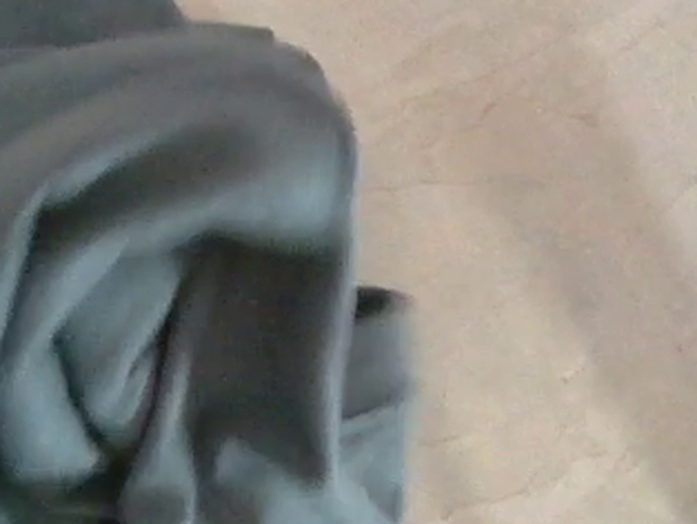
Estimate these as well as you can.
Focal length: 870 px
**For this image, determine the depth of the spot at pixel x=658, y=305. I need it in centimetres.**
36.1

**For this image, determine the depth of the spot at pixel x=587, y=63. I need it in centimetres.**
35.7

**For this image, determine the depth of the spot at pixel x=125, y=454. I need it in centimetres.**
21.3

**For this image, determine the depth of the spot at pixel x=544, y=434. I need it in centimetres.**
32.5

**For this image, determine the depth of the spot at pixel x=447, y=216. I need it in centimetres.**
31.5

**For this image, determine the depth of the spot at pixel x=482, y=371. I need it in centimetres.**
31.5

